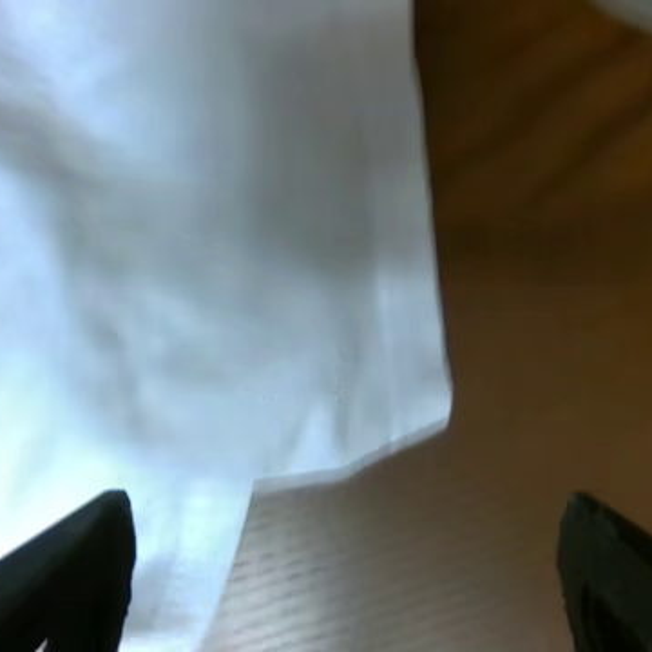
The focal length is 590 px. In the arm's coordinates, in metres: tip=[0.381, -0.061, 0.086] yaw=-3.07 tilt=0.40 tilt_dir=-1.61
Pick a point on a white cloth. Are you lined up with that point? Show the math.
White cloth: at (105, 290)
Spot straight below the gripper: (330, 421)
Gap right in the picture ≈ -0.070 m
Gap up in the picture ≈ 0.041 m
Picture right, in the arm's axes = (cos(yaw), sin(yaw)) = (cos(-3.07), sin(-3.07)) = (-0.997, -0.072)
Picture up, in the arm's axes = (-sin(yaw), cos(yaw)) = (0.072, -0.997)
Move = gap right × picture right + gap up × picture up = -0.070 × (-0.997, -0.072) + 0.041 × (0.072, -0.997) = (0.073, -0.036) m
Target = tip + move = (0.381, -0.061) + (0.073, -0.036) = (0.454, -0.097) m
Distance to move = √(0.073² + (-0.036)²) = 0.081 m
Lined up (within 0.02 m)? 0.081 ≥ 0.02, so no
